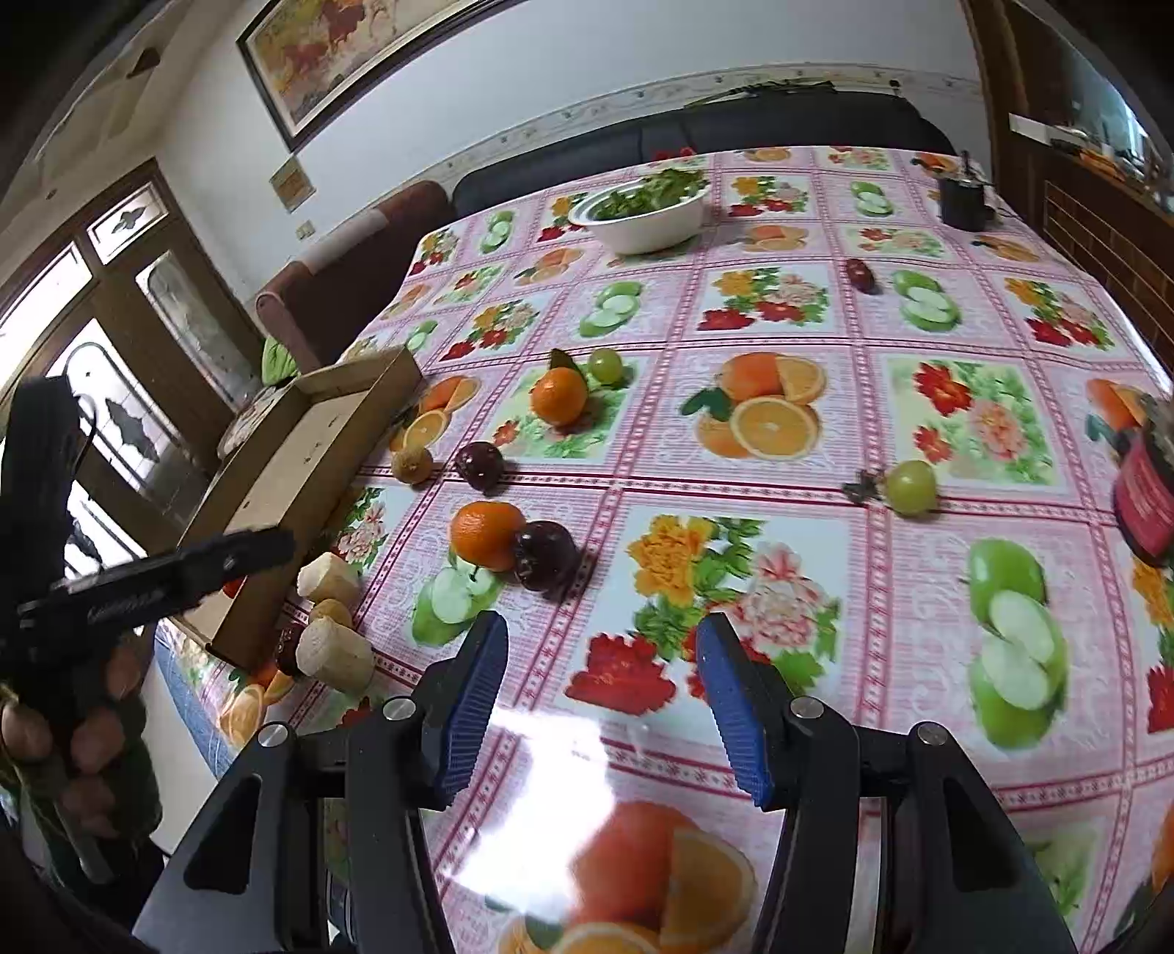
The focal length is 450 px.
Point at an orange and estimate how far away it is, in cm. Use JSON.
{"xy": [483, 528], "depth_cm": 19.1}
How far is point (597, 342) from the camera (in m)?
0.318
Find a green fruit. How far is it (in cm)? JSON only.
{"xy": [910, 485], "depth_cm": 14.9}
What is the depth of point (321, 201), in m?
1.701
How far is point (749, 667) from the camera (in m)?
0.088
